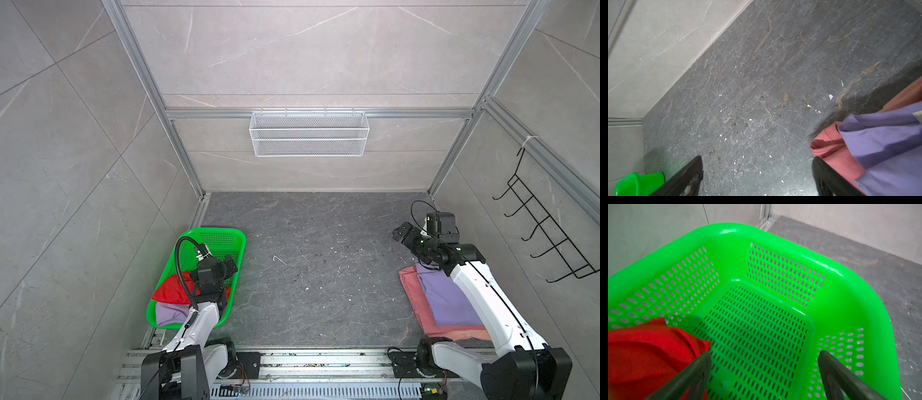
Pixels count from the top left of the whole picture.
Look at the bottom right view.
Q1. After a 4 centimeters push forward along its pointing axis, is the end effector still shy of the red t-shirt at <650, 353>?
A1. nope

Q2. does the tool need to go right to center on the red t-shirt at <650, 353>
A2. nope

